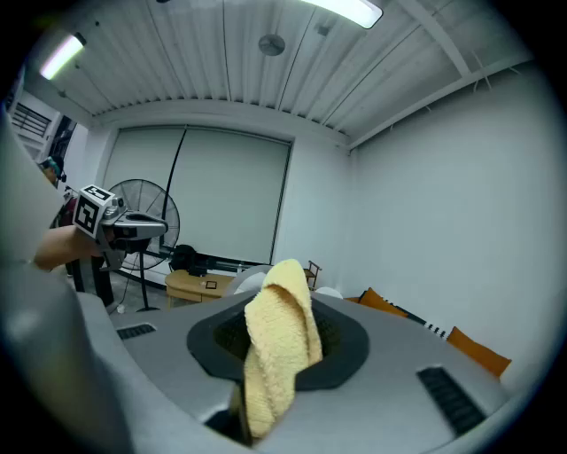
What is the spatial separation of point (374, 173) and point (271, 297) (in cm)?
219.2

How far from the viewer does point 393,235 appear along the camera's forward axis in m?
1.260

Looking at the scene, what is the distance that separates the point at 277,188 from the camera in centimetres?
206.9

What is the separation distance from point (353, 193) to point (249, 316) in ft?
7.744

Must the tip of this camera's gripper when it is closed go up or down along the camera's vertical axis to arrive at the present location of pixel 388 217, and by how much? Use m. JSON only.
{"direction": "up", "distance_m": 0.131}

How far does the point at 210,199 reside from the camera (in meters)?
1.842

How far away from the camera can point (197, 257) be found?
1798 millimetres

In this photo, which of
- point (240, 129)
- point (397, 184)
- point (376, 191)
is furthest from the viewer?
point (240, 129)

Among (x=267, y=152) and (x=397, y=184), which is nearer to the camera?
(x=397, y=184)

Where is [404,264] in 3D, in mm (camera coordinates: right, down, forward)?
(1202, 411, 1062)

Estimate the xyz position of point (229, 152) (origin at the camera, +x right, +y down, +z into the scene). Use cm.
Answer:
(-90.8, -113.9, 189.2)

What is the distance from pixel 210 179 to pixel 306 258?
1.917m

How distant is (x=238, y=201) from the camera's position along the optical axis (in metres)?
1.937

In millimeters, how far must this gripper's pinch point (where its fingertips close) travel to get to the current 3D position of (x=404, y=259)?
1585

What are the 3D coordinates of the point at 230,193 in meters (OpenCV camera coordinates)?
(-0.834, -0.462, 1.911)

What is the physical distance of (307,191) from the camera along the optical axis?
6.546 ft

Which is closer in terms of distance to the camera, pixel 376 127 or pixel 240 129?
pixel 376 127

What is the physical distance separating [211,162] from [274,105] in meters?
1.380

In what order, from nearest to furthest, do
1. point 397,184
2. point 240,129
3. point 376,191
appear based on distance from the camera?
point 397,184 < point 376,191 < point 240,129

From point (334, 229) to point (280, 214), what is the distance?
897 mm

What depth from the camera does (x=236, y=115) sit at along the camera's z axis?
5.517 ft

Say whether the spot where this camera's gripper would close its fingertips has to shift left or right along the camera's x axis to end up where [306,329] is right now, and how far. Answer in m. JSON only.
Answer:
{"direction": "right", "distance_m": 0.020}

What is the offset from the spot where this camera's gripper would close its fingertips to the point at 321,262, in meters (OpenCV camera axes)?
(0.563, 0.544, 1.922)

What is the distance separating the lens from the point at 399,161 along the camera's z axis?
1.258 metres

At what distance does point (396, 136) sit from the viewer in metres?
1.276

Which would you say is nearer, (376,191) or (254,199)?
(376,191)

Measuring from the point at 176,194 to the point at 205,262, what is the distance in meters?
1.165
